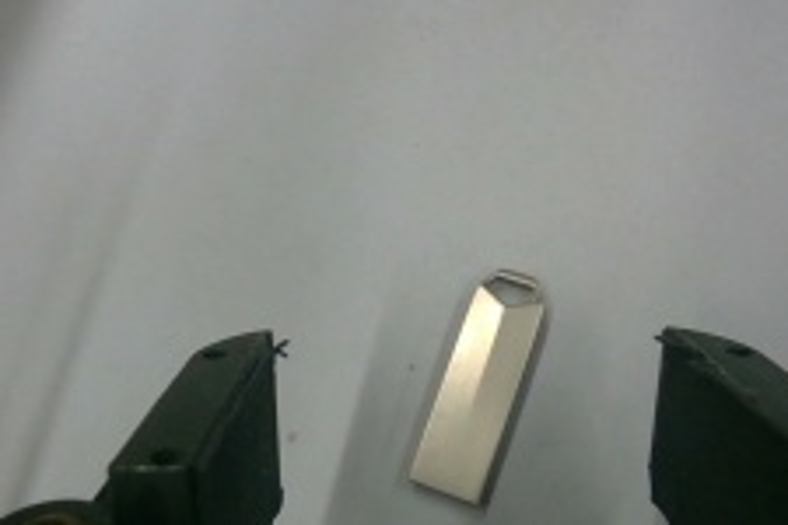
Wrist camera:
Along its longest axis, the small metal USB flash drive measures 0.039 m.
To grasp the small metal USB flash drive, the gripper must open about 0.013 m.
The small metal USB flash drive appears at a camera distance of 0.127 m.
